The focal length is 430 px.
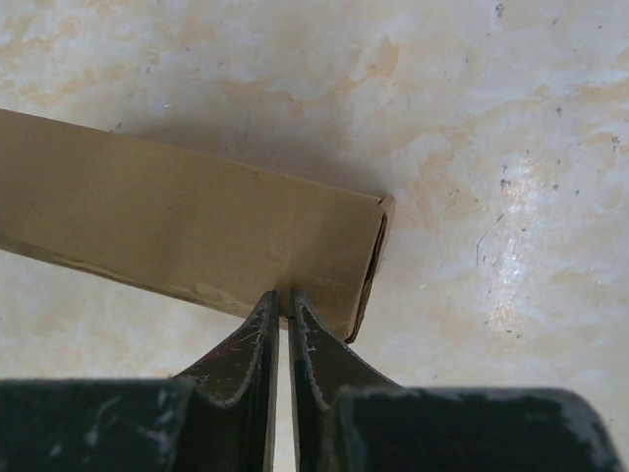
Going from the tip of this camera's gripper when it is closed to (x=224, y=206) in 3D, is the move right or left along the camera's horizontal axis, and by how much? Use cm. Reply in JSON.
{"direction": "left", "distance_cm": 2.2}

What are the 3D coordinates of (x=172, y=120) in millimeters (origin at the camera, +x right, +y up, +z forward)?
(-86, 70, 253)

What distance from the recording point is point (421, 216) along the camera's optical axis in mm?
234

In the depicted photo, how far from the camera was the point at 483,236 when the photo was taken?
230 mm

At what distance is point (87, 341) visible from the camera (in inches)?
11.74

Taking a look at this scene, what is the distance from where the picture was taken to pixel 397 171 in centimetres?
23.2

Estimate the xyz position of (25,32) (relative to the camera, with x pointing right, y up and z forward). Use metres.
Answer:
(-0.185, 0.130, 0.262)

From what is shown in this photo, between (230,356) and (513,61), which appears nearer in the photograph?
(230,356)

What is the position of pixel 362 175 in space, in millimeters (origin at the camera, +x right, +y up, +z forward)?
(26, 33, 236)

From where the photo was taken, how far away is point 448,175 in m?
0.23

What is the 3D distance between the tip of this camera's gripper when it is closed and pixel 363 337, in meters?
0.12

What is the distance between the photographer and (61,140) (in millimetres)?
164

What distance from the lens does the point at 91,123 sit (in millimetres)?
264

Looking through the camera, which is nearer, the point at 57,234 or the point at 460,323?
the point at 57,234

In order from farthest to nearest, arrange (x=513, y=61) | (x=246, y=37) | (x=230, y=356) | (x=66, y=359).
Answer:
(x=66, y=359) > (x=246, y=37) > (x=513, y=61) > (x=230, y=356)

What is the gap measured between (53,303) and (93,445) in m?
0.32

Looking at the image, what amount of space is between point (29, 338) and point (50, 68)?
196mm

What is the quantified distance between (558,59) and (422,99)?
6.5 centimetres

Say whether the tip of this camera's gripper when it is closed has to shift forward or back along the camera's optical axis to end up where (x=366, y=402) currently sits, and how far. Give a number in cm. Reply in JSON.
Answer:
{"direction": "back", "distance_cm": 11.6}

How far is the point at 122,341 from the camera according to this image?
292 mm

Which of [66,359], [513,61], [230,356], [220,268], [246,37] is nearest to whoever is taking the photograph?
[230,356]

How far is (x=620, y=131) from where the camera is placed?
20.8 cm

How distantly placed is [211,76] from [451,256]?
0.17 m

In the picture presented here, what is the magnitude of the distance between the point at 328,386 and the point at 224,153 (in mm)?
202

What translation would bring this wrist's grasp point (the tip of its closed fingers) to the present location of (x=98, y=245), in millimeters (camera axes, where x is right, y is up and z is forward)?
(-68, 18, 2)

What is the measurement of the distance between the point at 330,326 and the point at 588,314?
0.16 metres

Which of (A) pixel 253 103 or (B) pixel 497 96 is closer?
(B) pixel 497 96
